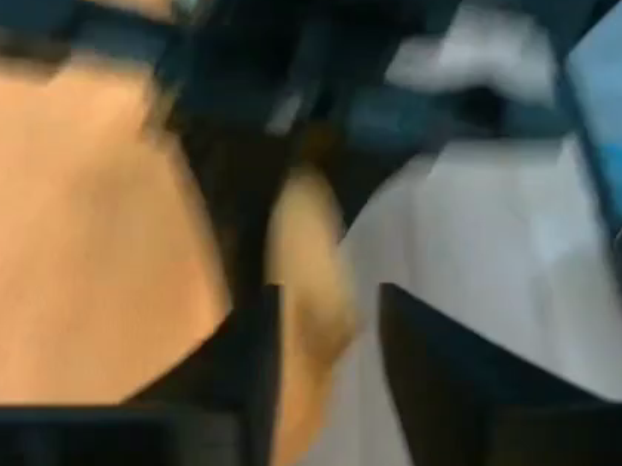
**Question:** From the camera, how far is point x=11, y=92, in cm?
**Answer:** 19.2

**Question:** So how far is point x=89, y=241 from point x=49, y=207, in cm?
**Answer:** 2.1

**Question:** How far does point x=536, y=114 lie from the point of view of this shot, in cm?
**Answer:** 15.5

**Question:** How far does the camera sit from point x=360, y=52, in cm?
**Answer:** 12.4

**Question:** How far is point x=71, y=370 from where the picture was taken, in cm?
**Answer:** 15.4

